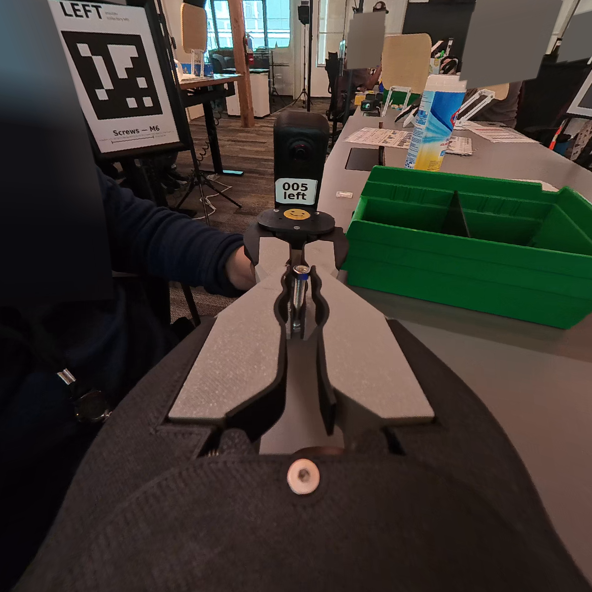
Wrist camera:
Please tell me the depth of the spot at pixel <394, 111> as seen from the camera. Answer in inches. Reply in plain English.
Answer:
The z-distance from the camera to the spot at pixel <394, 111> is 62.1 inches.
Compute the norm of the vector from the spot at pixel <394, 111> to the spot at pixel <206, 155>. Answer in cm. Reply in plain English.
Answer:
The distance separating the spot at pixel <394, 111> and the spot at pixel <206, 155> is roughly 268.6 centimeters.
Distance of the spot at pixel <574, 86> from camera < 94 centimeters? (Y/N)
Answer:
N
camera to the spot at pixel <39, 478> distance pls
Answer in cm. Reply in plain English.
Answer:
The camera sees the spot at pixel <39, 478> at a depth of 24.2 centimeters.
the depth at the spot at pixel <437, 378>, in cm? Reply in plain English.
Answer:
The camera sees the spot at pixel <437, 378> at a depth of 7.3 centimeters.
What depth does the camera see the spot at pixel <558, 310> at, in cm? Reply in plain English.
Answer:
The z-distance from the camera to the spot at pixel <558, 310> is 29.1 centimeters.
